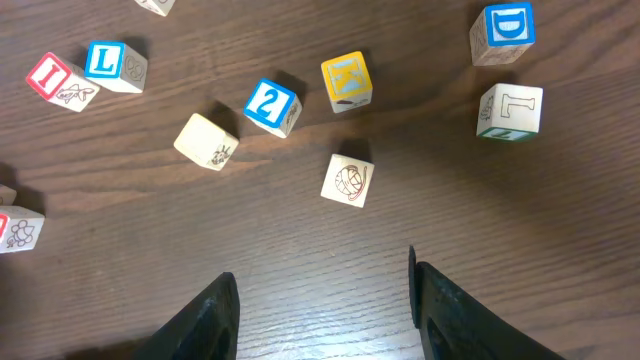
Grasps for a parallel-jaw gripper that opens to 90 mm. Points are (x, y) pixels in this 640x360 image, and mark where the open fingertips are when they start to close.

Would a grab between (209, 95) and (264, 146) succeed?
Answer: No

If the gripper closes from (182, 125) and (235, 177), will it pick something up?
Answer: Yes

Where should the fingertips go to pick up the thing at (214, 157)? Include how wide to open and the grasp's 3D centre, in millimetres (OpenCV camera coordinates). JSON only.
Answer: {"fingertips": [[185, 121], [244, 167]], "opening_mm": 64, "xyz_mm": [-82, -28, 258]}

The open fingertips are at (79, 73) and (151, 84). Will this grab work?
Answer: No

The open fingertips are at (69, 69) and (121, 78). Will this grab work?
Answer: No

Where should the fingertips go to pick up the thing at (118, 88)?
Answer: [[115, 115], [138, 33]]

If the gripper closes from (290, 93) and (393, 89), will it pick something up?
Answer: No

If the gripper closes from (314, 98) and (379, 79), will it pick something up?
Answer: Yes

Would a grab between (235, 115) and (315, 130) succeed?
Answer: Yes

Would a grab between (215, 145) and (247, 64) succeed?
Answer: No

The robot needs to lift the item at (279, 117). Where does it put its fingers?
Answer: [[245, 99], [307, 131]]

